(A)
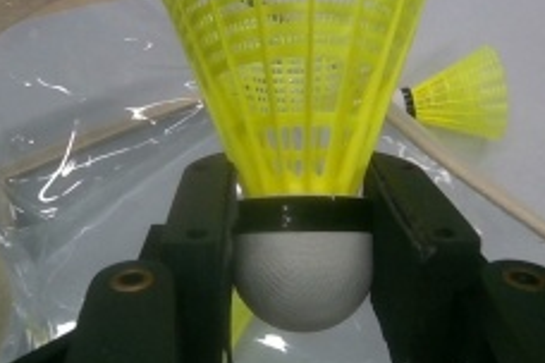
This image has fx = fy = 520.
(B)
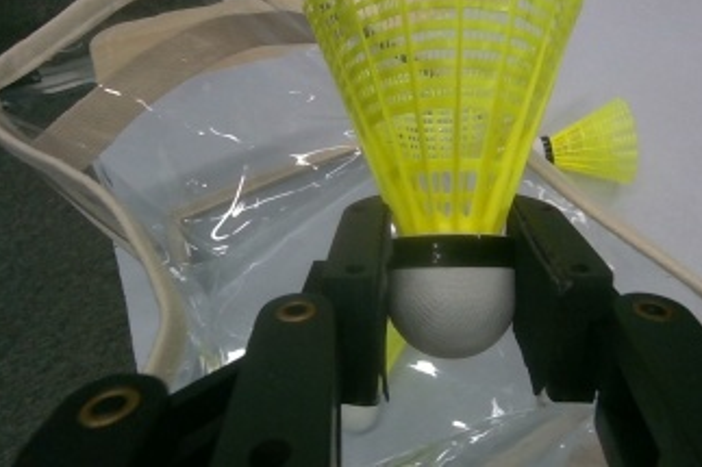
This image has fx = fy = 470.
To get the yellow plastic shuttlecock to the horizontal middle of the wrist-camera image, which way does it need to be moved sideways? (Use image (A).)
left
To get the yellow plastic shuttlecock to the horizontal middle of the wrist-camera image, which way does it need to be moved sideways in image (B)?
left
